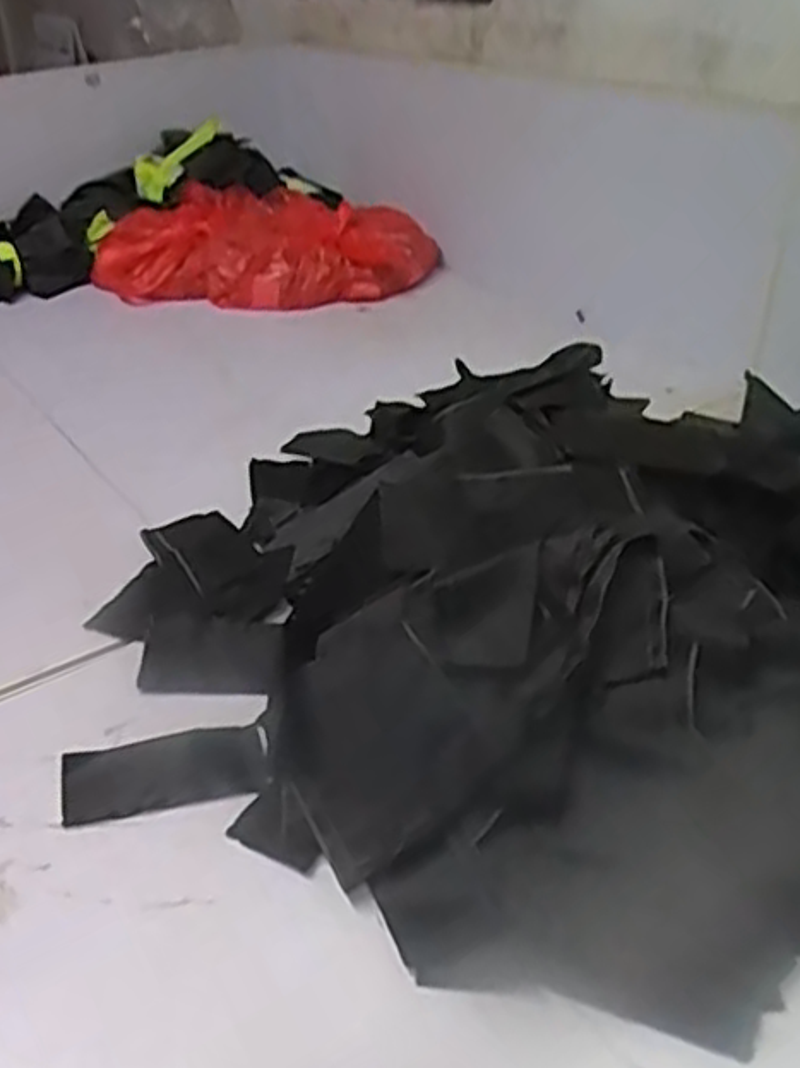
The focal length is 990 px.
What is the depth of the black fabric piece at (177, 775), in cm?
56.7
